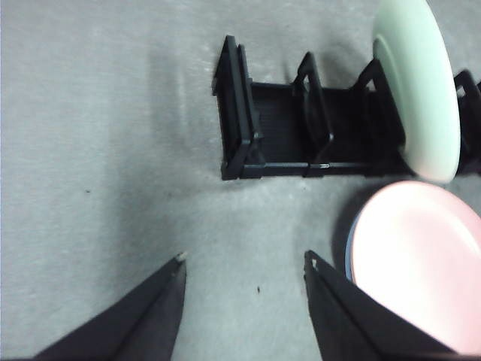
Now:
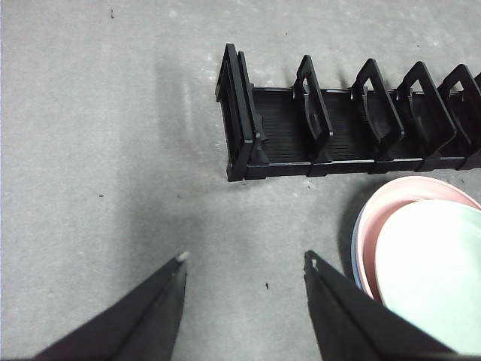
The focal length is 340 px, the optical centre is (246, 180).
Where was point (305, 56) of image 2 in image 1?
[307, 53]
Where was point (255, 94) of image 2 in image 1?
[253, 90]
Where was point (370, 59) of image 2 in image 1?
[373, 60]
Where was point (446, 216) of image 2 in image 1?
[439, 223]
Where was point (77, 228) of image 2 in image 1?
[62, 225]
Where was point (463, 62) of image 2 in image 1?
[465, 66]
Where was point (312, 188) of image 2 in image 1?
[307, 190]
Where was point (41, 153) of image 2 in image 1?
[24, 143]
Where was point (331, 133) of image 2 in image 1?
[330, 135]
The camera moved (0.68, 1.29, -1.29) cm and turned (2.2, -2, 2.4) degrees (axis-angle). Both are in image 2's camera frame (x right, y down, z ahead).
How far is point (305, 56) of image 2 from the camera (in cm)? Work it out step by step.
In image 1: (307, 53)
Lens distortion: small
With the camera's turn undone = (307, 53) rotated by (-2.2, 2, -2.4) degrees = (313, 64)
Parallax in x = 313 - 305 = 8 px, too small to triangulate
Depth by eye ≈ 37.2 cm
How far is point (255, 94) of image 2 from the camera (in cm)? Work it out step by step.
In image 1: (253, 90)
Lens distortion: small
With the camera's turn undone = (253, 90) rotated by (-2.2, 2, -2.4) degrees = (261, 103)
Parallax in y = 103 - 94 = 9 px, too small to triangulate
Depth by eye ≈ 41.5 cm
